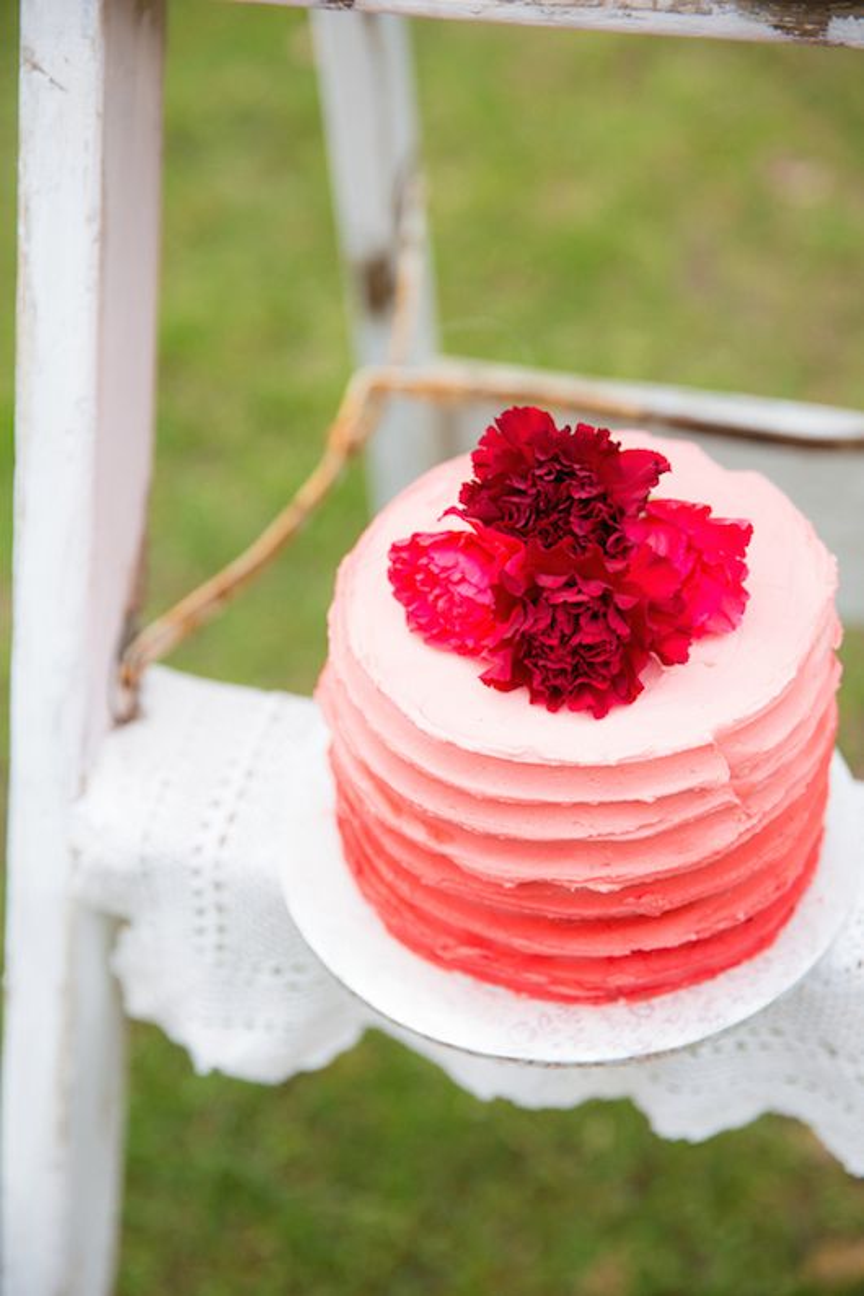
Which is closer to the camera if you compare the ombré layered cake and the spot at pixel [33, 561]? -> the ombré layered cake
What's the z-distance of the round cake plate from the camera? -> 77.7 centimetres
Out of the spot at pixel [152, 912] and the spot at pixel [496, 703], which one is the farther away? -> the spot at pixel [152, 912]
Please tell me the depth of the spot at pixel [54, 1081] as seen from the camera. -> 93.0 centimetres
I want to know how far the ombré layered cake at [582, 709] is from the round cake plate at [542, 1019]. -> 11.4 centimetres
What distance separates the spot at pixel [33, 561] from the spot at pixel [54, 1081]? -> 20.8 centimetres
